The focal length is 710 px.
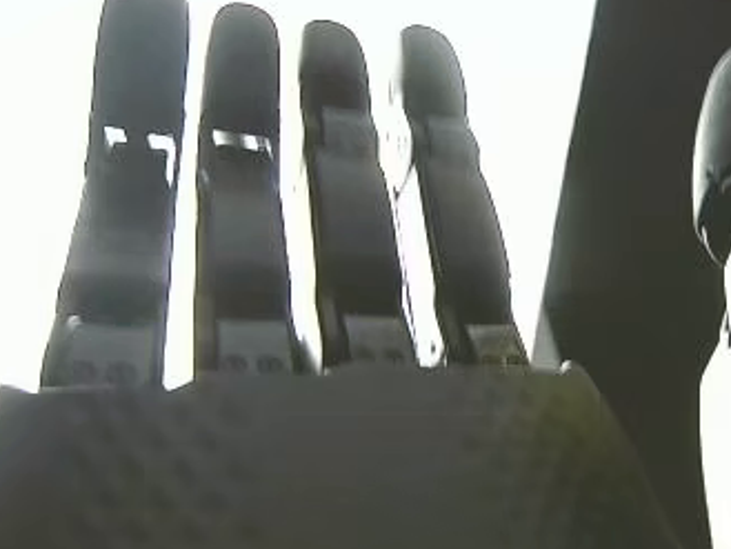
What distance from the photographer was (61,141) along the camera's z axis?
1.283ft

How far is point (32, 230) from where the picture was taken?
0.391 metres

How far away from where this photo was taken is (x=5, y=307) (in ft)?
1.283

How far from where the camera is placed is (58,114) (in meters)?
0.388

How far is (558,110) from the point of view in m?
0.590

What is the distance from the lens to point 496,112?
1.810 feet

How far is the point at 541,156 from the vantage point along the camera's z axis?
1.931 ft

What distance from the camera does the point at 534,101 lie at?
57.2cm
